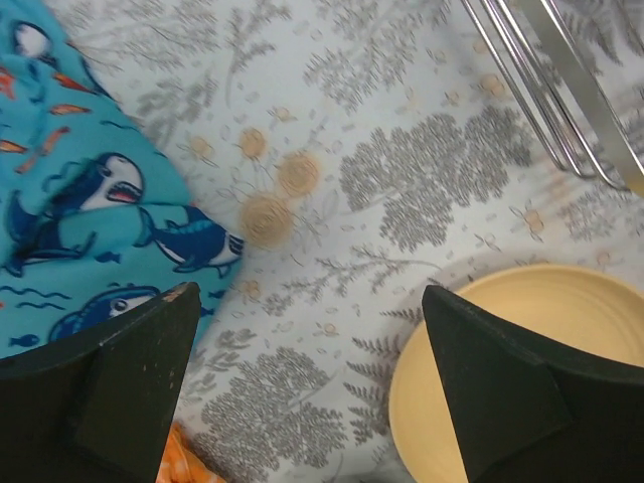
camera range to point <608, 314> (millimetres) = 270
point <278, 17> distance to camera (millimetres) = 261
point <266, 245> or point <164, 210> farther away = point <266, 245>
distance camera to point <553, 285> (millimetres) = 267
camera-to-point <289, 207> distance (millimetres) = 282
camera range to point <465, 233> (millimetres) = 277
